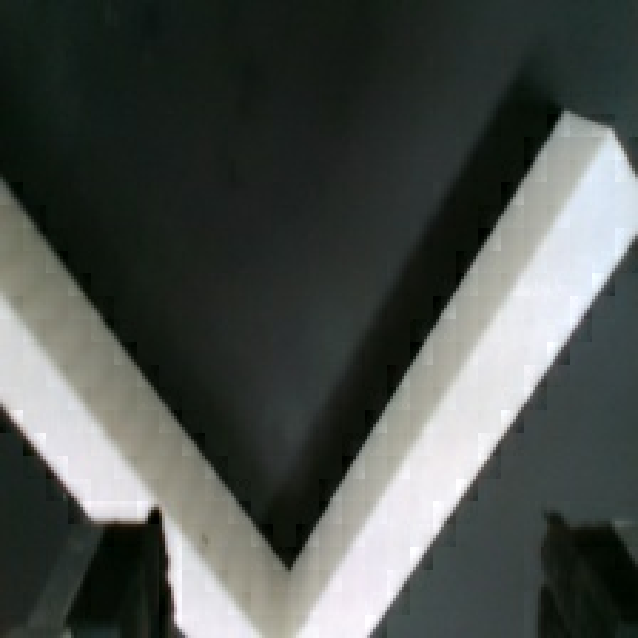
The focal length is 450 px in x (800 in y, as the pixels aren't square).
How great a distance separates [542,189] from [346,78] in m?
0.070

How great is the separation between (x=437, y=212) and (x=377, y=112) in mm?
31

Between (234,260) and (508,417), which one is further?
(234,260)

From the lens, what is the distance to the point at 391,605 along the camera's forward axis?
0.661 ft

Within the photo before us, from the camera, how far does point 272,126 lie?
6.45 inches

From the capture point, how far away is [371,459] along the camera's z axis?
0.581 feet

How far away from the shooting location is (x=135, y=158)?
16.8cm

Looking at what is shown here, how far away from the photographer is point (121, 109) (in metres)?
0.165

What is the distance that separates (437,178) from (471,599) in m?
0.108

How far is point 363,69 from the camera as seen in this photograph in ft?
0.521

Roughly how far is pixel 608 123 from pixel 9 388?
0.706ft

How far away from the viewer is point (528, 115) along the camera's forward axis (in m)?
0.160

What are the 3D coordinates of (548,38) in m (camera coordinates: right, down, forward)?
(0.077, -0.053, 0.155)

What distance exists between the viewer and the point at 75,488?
0.161 metres

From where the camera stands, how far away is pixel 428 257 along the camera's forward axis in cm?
17.1

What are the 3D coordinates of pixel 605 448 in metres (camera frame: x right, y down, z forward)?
(0.115, 0.031, 0.184)

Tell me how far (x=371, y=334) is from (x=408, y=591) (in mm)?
71

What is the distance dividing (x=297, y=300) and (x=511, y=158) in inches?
3.31

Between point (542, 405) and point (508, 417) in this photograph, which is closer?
point (508, 417)

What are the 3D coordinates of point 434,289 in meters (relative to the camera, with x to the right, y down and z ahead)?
(0.043, -0.005, 0.173)
